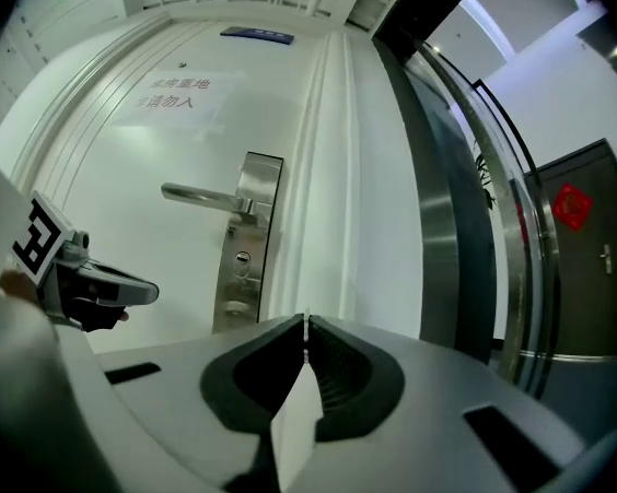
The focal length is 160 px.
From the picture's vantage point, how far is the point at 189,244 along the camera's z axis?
0.231m

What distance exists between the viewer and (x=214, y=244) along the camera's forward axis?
9.53 inches

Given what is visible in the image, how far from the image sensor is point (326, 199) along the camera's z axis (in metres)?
0.251

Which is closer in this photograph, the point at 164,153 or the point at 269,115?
the point at 164,153

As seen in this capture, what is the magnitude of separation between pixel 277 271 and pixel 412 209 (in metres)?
0.310

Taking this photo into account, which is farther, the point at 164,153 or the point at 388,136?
the point at 388,136

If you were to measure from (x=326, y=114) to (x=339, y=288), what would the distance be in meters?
0.339

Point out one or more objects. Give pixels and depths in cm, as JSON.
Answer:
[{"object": "plate", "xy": [243, 236], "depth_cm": 24.4}, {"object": "keyhole", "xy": [241, 258], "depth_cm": 23.9}, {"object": "handle", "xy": [199, 195], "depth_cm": 17.9}]

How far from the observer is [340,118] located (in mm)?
286

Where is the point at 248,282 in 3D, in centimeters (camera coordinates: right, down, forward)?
(-8.9, 5.5, 23.7)

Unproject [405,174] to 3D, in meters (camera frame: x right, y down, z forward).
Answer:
(0.228, -0.167, 0.335)

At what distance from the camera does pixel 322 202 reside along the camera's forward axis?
0.250 meters

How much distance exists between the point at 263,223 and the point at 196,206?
0.397 feet

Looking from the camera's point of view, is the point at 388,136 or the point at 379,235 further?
the point at 388,136

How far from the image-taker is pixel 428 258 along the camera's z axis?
0.297 metres

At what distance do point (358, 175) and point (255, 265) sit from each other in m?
0.226

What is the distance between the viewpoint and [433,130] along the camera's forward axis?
0.979 feet

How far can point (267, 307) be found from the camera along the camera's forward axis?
240mm
